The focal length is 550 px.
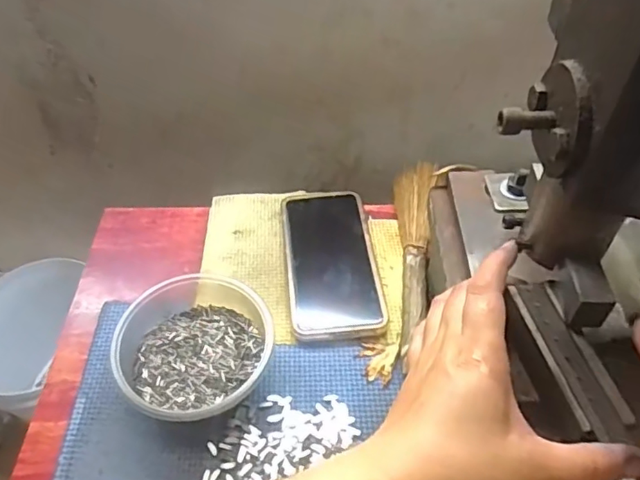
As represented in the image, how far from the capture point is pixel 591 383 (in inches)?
11.79

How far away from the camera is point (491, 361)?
0.284m

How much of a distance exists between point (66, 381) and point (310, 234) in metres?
0.239

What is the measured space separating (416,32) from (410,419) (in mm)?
409

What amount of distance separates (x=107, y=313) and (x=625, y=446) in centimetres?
37.9

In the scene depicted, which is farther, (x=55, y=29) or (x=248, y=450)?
(x=55, y=29)

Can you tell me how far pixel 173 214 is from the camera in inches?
21.78

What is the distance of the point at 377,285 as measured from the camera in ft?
1.514

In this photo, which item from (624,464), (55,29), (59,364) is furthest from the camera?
(55,29)

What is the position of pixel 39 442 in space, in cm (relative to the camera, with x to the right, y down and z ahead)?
(-20.8, 15.0, 39.6)

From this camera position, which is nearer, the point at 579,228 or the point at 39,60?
the point at 579,228

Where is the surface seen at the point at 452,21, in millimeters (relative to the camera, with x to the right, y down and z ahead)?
(129, -215, 545)

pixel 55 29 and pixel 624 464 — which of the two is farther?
pixel 55 29

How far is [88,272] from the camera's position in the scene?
19.60 inches

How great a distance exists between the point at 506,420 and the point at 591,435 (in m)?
0.046

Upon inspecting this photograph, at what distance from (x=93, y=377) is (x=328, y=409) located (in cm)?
18.5

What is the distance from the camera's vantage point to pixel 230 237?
51.5cm

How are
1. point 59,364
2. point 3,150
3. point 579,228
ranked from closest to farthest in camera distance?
point 579,228
point 59,364
point 3,150

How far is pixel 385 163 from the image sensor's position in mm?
701

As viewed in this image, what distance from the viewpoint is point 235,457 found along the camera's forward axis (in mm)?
378

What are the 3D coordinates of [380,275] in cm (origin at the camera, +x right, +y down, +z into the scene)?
(5.2, 3.1, 48.2)

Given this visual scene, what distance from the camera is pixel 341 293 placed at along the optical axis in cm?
45.8

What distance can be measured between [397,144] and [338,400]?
361 millimetres
